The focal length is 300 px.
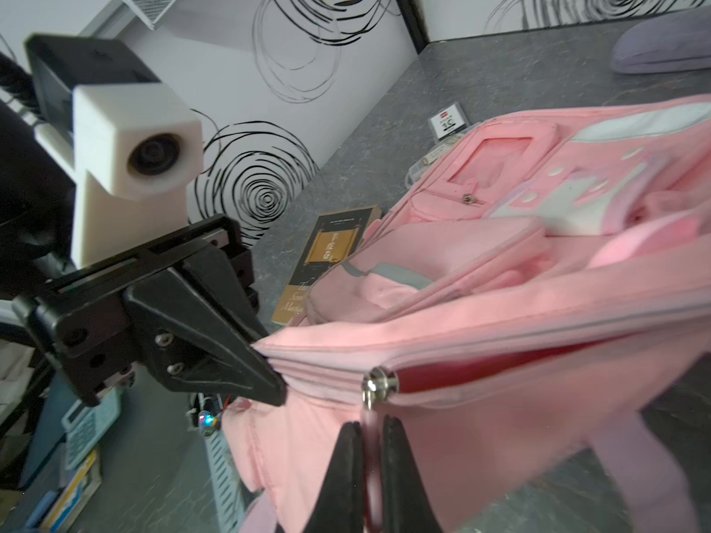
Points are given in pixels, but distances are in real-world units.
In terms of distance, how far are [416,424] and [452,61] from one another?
2.347 ft

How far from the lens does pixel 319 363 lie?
11.2 cm

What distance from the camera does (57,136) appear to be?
114 millimetres

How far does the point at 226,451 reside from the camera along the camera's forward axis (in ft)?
1.395

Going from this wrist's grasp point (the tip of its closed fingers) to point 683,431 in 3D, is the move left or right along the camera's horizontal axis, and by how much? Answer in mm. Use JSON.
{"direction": "right", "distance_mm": 224}

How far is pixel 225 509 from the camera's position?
1.248 ft

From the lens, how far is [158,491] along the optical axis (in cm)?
46.7

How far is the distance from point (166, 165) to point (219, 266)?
53 millimetres

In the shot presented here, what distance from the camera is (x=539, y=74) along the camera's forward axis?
1.465 feet

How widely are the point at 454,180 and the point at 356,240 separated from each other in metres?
0.168

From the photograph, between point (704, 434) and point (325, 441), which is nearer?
point (325, 441)

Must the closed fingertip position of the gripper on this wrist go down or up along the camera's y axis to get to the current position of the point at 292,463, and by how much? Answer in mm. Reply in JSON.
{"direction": "down", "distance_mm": 27}

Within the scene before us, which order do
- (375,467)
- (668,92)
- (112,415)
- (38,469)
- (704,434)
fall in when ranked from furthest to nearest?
(38,469)
(112,415)
(668,92)
(704,434)
(375,467)

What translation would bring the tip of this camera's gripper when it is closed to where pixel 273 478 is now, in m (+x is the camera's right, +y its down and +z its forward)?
(-0.040, 0.038, 0.041)

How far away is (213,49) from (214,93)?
7.2cm

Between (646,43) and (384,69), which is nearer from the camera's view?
(646,43)

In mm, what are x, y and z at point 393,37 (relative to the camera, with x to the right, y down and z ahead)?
(95, -530, 730)

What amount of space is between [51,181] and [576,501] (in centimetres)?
38.1

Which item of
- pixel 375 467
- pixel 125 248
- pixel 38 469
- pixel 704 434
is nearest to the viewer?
pixel 375 467

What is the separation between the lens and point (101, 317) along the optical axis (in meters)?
0.134

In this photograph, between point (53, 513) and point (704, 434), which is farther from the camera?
point (53, 513)

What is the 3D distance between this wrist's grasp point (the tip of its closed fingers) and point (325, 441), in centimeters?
2.7

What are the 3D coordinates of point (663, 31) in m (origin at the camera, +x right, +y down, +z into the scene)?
(0.349, -0.249, 0.318)

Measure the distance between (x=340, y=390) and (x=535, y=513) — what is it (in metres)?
0.224

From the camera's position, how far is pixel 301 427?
0.127 m

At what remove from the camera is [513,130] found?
376 millimetres

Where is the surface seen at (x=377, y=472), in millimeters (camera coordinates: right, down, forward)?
(6, 50, 78)
